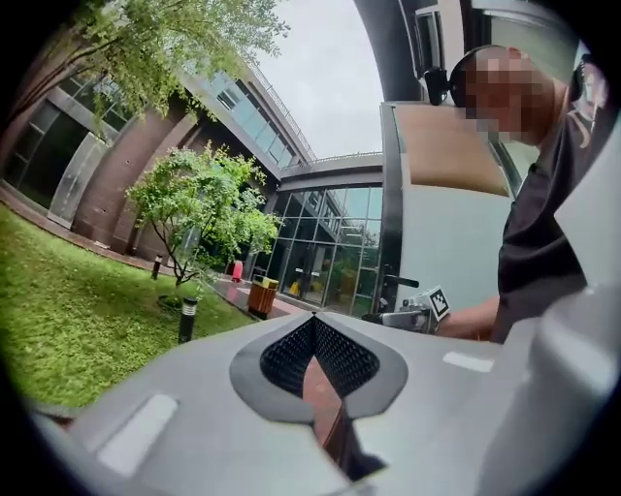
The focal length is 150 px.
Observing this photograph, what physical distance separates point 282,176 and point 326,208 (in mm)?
3118

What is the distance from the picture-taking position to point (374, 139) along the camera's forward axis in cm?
559.6

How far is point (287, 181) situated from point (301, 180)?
2.848 feet

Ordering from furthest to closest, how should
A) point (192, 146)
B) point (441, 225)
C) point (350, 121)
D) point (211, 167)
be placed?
point (350, 121)
point (192, 146)
point (211, 167)
point (441, 225)

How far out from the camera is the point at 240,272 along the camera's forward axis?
6.20m

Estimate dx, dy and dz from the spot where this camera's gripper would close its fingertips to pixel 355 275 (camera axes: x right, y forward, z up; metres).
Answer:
(1.560, 5.023, -1.112)

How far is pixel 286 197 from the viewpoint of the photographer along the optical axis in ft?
24.78

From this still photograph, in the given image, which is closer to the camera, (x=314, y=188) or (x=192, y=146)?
(x=192, y=146)

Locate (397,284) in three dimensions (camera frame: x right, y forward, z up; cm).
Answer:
(32.9, 51.0, -15.8)

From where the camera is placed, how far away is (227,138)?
16.361 ft

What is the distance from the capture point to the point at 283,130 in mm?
8022

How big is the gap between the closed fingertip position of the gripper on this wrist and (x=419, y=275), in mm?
571

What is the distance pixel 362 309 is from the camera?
4.69 m

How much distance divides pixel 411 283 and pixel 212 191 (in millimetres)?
2245

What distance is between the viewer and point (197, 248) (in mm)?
2202

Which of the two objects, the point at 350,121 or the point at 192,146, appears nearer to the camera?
the point at 192,146

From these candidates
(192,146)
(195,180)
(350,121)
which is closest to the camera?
(195,180)

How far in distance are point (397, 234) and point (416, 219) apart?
11.8cm

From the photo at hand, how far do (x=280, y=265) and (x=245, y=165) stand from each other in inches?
191.32

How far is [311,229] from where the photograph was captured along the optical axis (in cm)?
639.3

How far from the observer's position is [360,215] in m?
5.67

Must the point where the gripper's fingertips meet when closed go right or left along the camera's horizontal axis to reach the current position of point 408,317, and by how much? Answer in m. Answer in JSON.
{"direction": "right", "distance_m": 0.185}

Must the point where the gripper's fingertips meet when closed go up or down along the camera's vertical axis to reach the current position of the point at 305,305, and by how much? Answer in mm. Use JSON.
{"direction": "down", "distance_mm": 2045}

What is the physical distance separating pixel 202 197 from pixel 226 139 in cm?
567.0

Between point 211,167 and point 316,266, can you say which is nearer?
point 211,167

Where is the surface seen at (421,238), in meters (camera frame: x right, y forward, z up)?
(0.459, 0.533, 0.021)

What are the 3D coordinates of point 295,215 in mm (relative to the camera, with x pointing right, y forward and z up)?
(-823, 6981, 1371)
